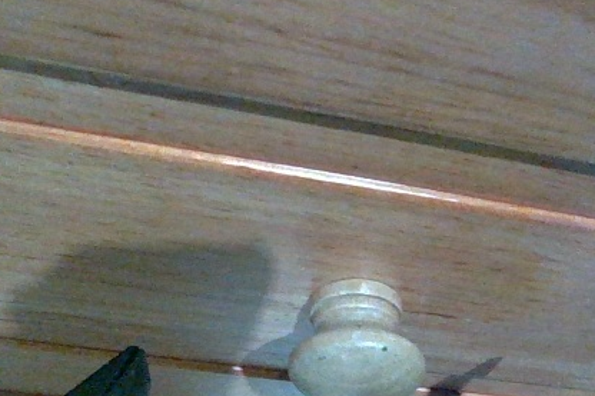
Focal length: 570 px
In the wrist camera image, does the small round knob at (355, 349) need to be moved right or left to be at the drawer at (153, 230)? left
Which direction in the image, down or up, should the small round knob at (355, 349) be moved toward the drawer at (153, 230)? up
